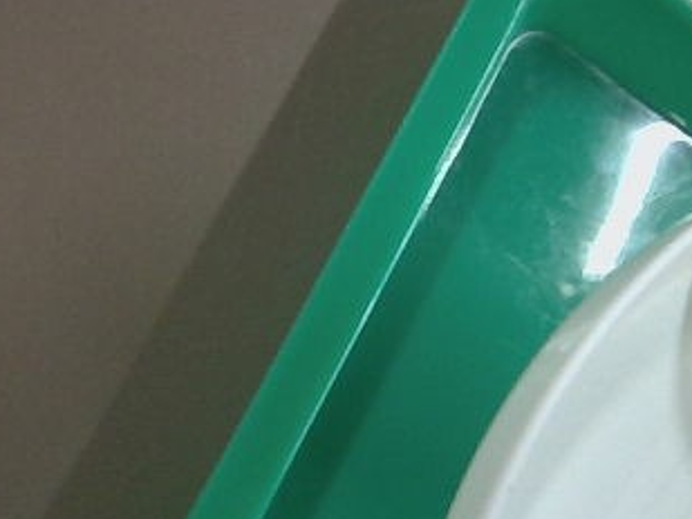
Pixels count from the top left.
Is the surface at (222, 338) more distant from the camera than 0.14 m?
Yep.
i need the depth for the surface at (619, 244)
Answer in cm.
It's 28.6 cm away.
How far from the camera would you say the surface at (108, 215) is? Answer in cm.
The depth is 23.6 cm.
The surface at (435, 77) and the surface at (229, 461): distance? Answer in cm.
About 9.5 cm.
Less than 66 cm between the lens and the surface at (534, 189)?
Yep.
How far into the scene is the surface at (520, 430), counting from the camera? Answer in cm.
It's 16.0 cm away.
